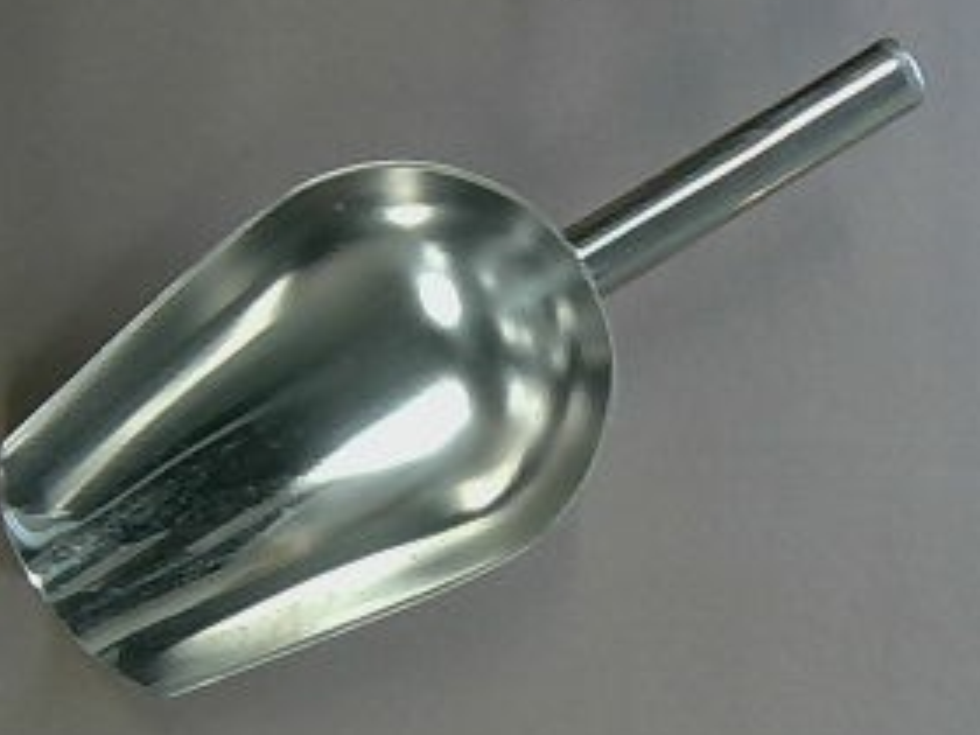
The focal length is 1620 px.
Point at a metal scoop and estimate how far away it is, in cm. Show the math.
Position in the image: (351, 407)
Endpoints: (361, 168), (583, 474)
Apparent size = sqrt((583 - 361)^2 + (474 - 168)^2) = 378 px
Physical size: about 8.8 cm
Depth = focal length * physical size / apparent size = 1620 * 8.8 / 378 = 37.7 cm
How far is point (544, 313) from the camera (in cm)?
38.7
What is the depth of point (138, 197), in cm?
39.5
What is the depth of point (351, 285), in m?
0.380
